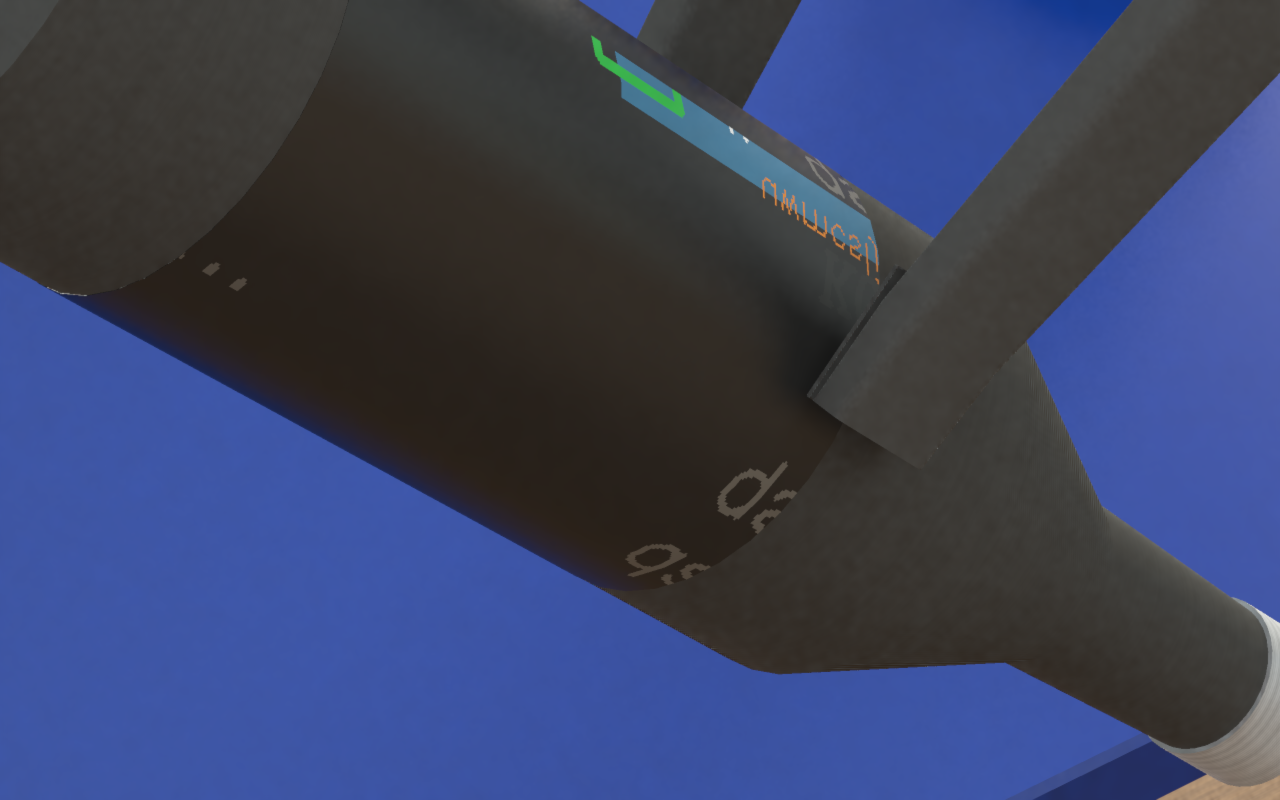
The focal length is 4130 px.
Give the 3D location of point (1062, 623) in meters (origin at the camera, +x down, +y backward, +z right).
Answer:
(0.037, -0.688, 0.070)

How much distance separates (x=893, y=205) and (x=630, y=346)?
507 millimetres

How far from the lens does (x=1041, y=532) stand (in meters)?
0.664

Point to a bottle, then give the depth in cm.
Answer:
(590, 335), 59.4 cm

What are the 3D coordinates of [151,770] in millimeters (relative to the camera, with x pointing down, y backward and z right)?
(85, -944, -112)

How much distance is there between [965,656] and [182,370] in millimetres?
401

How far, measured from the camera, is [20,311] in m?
1.052

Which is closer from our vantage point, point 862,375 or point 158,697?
point 862,375

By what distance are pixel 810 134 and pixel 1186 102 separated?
0.518 m

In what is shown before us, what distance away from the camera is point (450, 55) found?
22.52 inches

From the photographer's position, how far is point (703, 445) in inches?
24.12

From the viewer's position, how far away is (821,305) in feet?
2.033

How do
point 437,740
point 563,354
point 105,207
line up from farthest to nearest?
point 437,740
point 563,354
point 105,207

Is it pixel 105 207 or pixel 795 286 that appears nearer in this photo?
pixel 105 207

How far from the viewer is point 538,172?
1.910ft

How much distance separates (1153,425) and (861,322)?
438mm

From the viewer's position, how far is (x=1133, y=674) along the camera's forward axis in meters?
0.707

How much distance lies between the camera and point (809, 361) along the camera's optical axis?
24.33 inches
